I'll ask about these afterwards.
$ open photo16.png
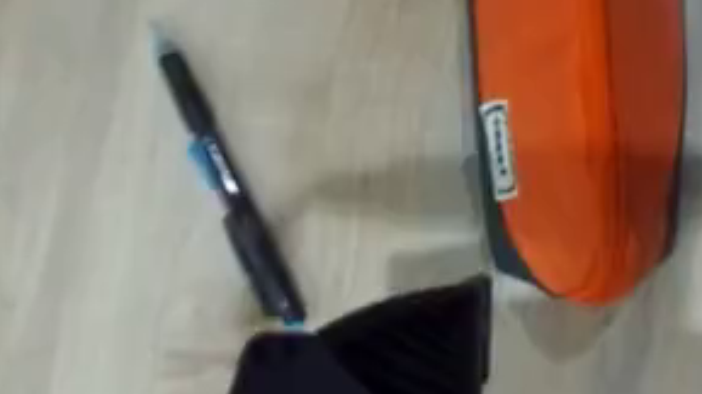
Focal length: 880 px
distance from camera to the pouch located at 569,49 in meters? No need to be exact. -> Roughly 0.28 m.
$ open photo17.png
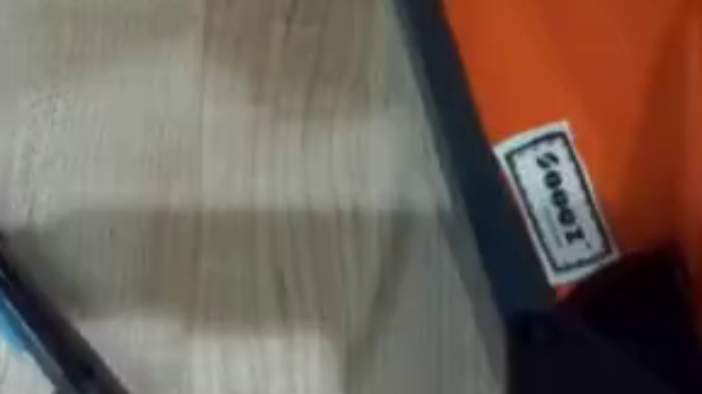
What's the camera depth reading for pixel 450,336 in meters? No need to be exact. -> Looks like 0.25 m.
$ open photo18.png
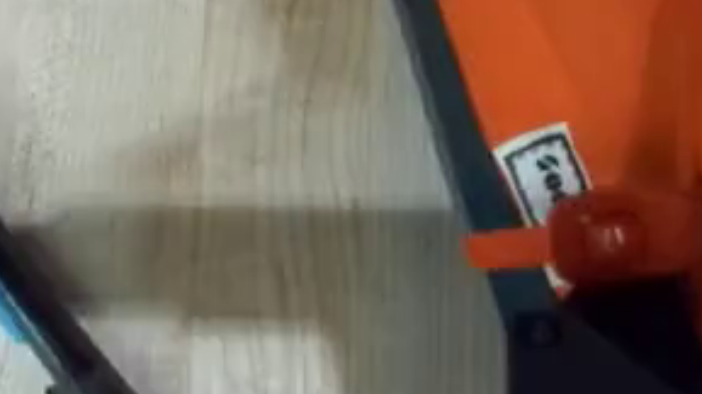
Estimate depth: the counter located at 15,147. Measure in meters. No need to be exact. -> Close to 0.25 m.
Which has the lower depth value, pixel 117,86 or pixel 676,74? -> Pixel 676,74 is in front.
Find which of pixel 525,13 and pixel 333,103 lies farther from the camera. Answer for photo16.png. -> It would be pixel 333,103.
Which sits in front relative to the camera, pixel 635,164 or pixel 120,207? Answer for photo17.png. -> Pixel 635,164 is the nearer one.
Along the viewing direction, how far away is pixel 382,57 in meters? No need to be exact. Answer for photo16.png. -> Roughly 0.38 m from the viewpoint.
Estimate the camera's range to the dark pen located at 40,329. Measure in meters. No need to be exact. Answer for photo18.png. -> I'd say 0.23 m.
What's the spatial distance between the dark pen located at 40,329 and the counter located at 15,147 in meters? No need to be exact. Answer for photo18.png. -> Just about 0.05 m.
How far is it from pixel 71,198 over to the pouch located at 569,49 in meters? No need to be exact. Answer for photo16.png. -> Estimated: 0.23 m.
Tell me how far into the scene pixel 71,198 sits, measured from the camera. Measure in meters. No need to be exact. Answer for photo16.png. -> About 0.40 m from the camera.
